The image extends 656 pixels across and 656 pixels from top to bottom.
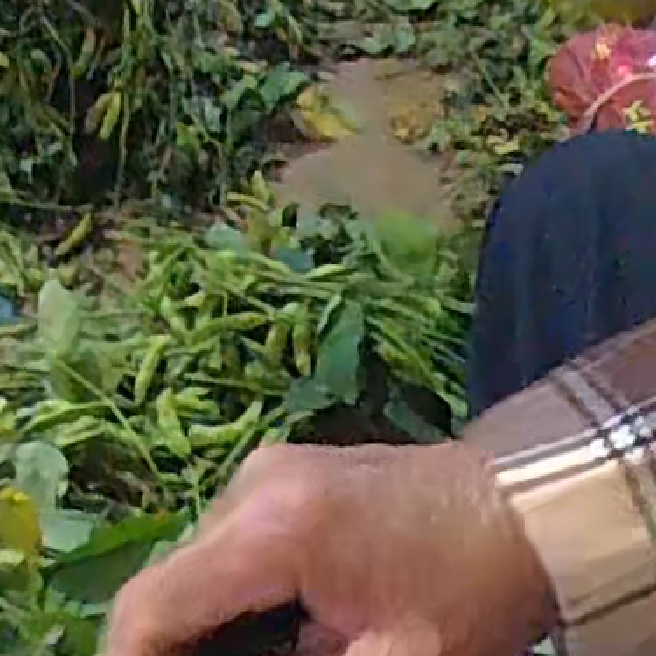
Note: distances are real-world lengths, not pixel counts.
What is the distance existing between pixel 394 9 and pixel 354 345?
86.7 centimetres

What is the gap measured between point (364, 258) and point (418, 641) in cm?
68.2

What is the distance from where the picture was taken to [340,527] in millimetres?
271

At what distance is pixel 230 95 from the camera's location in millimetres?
1244

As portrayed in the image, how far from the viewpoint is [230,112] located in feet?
4.051

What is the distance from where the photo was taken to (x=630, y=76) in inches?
44.61

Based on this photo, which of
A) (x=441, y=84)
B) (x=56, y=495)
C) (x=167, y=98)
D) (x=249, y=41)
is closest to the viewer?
(x=56, y=495)

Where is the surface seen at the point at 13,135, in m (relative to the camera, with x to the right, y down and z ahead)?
(-0.329, -0.201, 1.118)

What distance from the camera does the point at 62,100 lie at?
113.0cm

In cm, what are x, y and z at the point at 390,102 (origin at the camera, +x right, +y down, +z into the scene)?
(8.3, -29.9, 142.9)

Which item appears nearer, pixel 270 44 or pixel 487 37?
pixel 270 44

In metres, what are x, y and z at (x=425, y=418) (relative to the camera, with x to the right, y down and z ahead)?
(0.076, 0.070, 0.854)

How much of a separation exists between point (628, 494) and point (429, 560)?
5.3cm

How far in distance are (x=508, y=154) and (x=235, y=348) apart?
611 millimetres

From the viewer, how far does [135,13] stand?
1166 millimetres

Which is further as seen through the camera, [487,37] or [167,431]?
[487,37]

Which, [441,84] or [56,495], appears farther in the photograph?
[441,84]

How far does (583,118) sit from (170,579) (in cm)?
97.8

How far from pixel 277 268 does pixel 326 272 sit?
0.041 metres

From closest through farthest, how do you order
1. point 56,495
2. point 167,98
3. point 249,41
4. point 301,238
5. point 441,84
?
1. point 56,495
2. point 301,238
3. point 167,98
4. point 249,41
5. point 441,84

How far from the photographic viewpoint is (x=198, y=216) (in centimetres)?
122.0

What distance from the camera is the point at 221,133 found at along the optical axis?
1223 mm

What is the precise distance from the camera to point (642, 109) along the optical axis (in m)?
1.055
